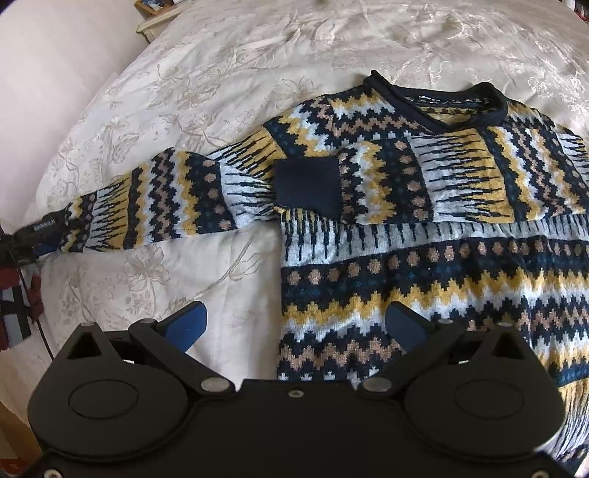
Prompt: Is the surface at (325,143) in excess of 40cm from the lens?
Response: no

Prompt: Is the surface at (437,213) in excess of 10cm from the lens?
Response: yes

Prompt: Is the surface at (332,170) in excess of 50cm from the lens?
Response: no

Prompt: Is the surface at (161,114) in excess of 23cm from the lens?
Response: yes

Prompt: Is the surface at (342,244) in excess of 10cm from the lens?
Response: yes

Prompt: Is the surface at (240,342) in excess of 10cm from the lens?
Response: yes

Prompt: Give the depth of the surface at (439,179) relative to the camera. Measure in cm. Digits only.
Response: 23.0

